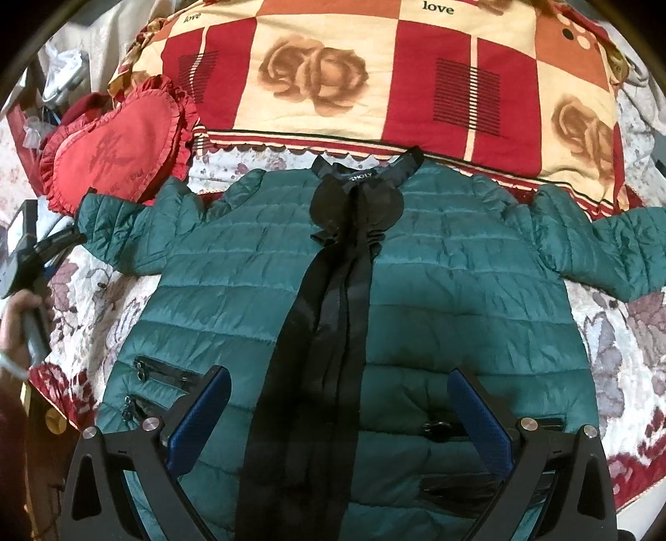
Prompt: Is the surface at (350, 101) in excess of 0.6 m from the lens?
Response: no

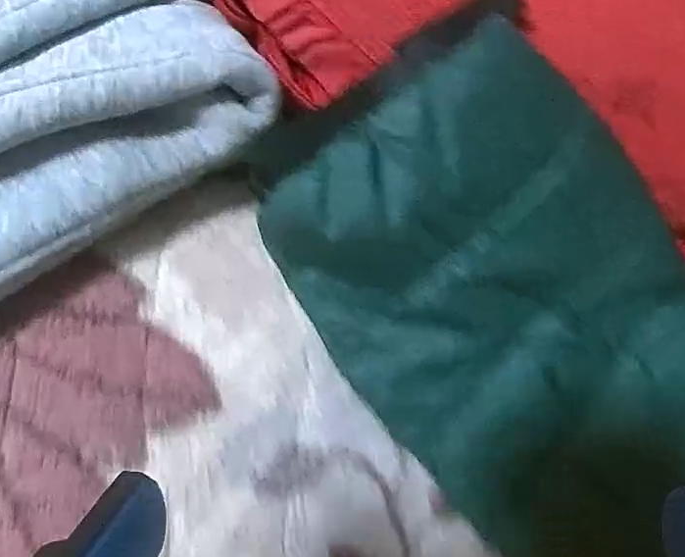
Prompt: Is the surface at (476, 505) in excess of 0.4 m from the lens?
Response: no

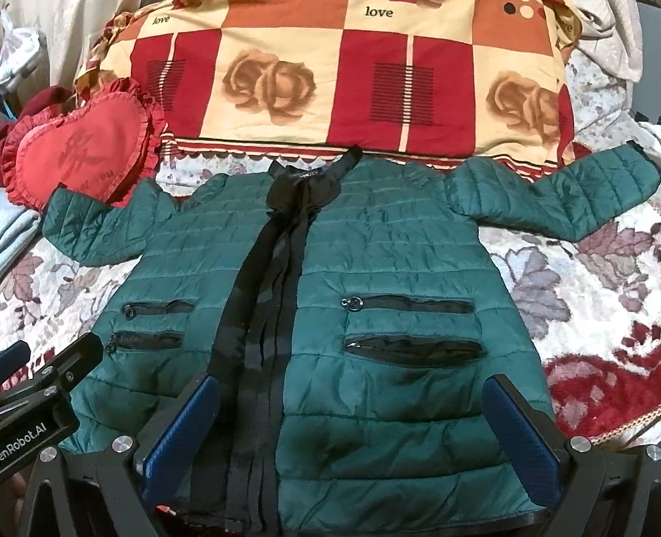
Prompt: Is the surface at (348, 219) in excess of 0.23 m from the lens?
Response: yes

